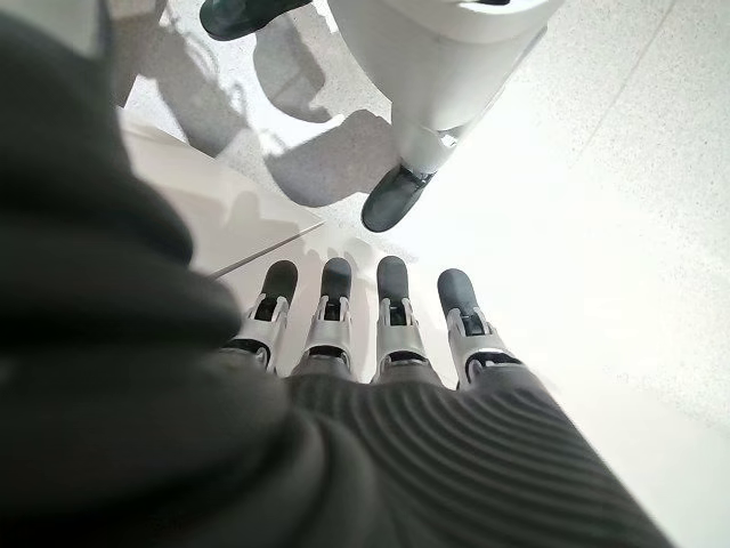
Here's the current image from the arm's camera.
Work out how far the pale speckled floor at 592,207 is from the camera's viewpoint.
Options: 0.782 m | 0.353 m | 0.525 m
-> 0.525 m
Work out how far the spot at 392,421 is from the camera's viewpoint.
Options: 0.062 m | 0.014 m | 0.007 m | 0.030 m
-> 0.062 m
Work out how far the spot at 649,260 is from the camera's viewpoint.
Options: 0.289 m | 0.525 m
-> 0.525 m
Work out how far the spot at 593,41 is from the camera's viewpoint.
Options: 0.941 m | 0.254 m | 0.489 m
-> 0.489 m
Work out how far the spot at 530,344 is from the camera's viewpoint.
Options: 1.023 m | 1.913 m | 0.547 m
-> 0.547 m
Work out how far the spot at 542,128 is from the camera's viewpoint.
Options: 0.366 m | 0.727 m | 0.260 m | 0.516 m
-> 0.516 m
